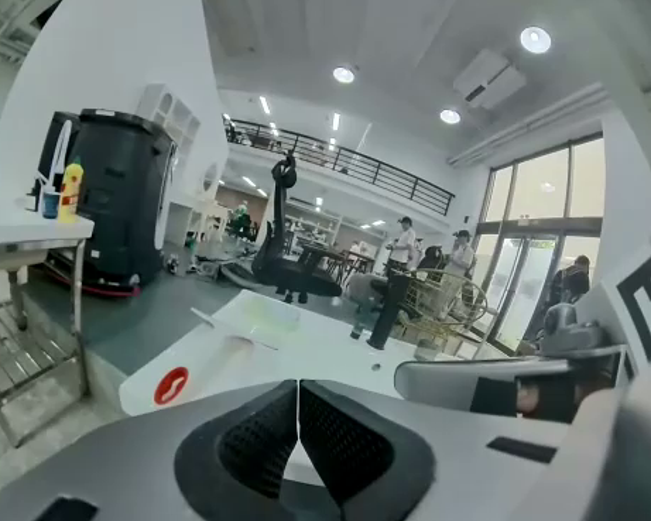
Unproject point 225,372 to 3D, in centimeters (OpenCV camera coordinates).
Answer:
(-11.4, 13.0, 21.0)

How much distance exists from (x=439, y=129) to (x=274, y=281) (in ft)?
22.276

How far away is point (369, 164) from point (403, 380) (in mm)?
6738

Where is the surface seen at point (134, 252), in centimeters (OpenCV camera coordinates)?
(-108.8, -6.8, 94.8)

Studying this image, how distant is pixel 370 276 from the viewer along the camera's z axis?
115.69 inches

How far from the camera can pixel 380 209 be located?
6258mm

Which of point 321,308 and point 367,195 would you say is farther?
point 367,195

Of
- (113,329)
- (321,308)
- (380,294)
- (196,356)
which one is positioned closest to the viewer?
(196,356)

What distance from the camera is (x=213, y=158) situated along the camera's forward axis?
3593mm

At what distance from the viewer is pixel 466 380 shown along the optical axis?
9.3cm

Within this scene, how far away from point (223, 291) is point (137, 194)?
1.025 m

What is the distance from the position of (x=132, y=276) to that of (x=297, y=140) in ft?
20.720

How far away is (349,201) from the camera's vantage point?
20.548 ft

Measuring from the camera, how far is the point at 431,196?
6.132 metres

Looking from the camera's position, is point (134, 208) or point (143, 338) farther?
point (134, 208)

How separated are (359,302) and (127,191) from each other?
280.1 cm

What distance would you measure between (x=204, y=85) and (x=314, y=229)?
4.436 metres

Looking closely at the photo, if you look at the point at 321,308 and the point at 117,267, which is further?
the point at 321,308

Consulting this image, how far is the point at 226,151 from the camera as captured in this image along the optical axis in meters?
4.166

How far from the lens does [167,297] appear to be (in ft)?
3.849

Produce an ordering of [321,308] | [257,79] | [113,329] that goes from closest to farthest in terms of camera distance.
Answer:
[113,329] → [321,308] → [257,79]

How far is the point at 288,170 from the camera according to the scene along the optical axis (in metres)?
1.243

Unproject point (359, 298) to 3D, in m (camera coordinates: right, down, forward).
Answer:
(0.480, 0.530, 2.970)
